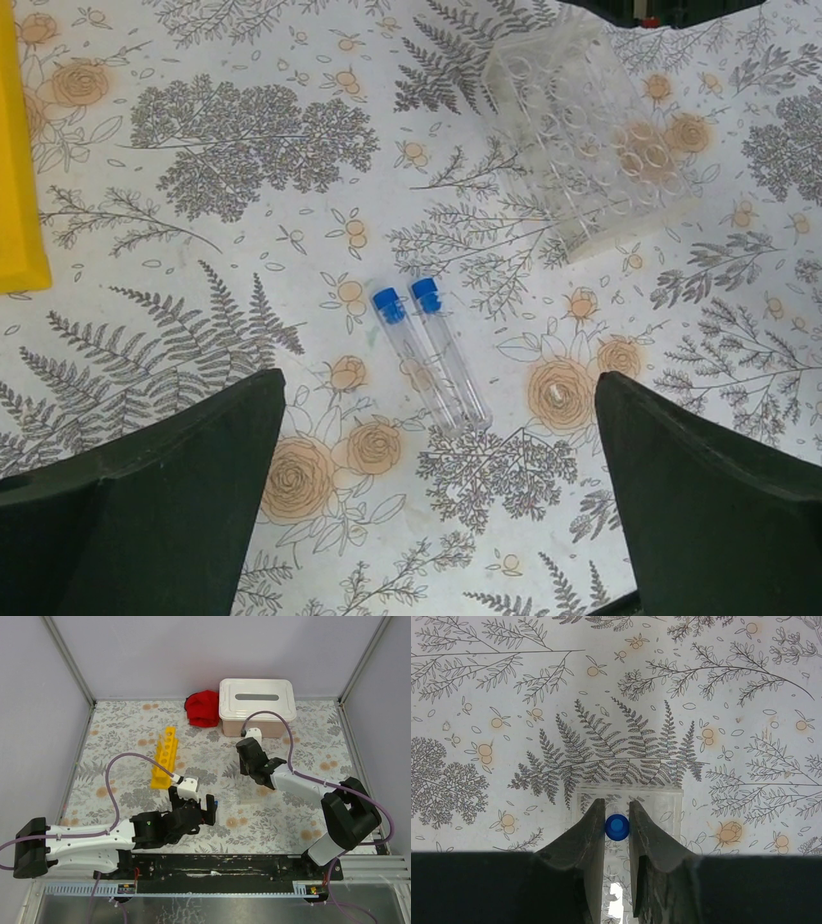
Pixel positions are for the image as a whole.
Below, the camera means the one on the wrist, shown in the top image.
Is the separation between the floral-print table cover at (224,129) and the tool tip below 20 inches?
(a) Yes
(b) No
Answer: (a)
